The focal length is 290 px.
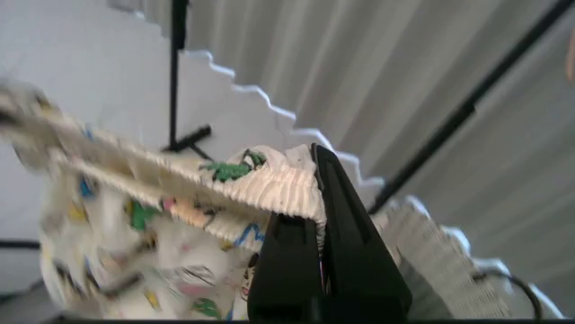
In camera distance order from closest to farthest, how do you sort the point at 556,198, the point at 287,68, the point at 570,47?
the point at 570,47 < the point at 556,198 < the point at 287,68

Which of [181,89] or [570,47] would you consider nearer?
[570,47]

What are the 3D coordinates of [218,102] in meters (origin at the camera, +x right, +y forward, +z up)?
(-0.328, 1.437, 0.296)

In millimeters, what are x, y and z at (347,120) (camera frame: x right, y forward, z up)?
(283, 1314, 189)

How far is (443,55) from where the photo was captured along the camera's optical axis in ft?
3.186

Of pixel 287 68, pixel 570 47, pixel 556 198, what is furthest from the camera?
pixel 287 68

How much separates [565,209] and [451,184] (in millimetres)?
353

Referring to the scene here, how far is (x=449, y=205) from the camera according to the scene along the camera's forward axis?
4.045ft

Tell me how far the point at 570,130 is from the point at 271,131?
1085 mm

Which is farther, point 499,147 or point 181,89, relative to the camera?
point 181,89

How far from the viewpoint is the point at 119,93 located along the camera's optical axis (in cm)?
128.2

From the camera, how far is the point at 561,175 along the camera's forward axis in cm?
94.5

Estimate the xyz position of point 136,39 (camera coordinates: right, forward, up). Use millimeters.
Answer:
(-808, 1560, 666)

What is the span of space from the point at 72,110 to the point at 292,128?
3.090 feet

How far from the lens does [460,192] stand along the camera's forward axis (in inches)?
46.22

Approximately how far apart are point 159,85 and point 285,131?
2.123 ft

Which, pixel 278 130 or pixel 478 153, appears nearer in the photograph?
pixel 478 153

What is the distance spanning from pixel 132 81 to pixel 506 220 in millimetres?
1714

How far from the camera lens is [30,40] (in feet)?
4.299

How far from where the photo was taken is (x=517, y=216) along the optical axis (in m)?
1.086

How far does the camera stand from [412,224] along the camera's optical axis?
73.7cm

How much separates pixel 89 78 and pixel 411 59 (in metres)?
1.357

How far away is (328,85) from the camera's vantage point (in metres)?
1.296
